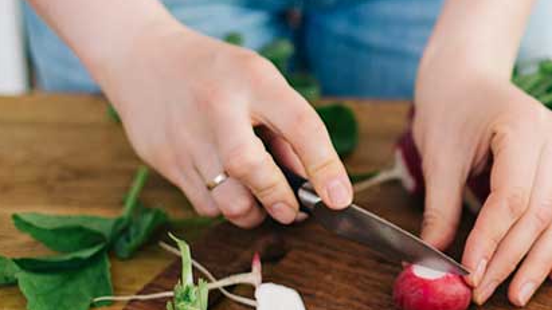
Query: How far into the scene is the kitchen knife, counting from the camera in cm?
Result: about 91.2 cm
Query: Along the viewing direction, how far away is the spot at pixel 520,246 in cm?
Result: about 89.8 cm
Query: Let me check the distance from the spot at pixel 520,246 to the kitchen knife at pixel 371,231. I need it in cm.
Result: about 7.9 cm
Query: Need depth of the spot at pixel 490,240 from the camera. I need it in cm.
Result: about 89.6 cm
